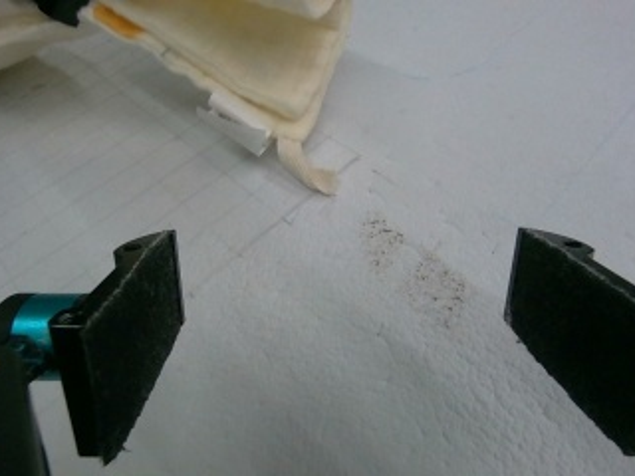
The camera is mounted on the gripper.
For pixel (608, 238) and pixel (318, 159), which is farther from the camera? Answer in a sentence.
Of pixel (608, 238) and pixel (318, 159), the more remote from the camera is pixel (318, 159).
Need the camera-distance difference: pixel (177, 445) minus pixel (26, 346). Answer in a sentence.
The depth of pixel (177, 445) exceeds that of pixel (26, 346) by 6.0 cm.
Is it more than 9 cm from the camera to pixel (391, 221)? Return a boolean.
True
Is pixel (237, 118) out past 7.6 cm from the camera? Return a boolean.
True
